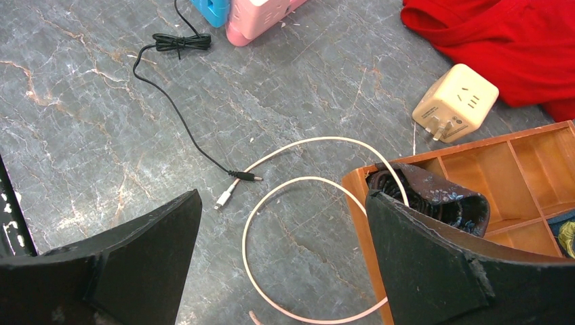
Input: how far is the plug seen at (458, 101) off the gripper centerline, left or right? [cm] A rough figure will do.
Output: right by 18 centimetres
Input: How far apart are the fingertips and the pink plastic socket block seen at (256, 15)? [cm] A rough figure will do.
Output: 21 centimetres
Input: Give me the range from the camera to the plug seen at (458, 101). [cm] A rough figure will do.
Output: 30 centimetres
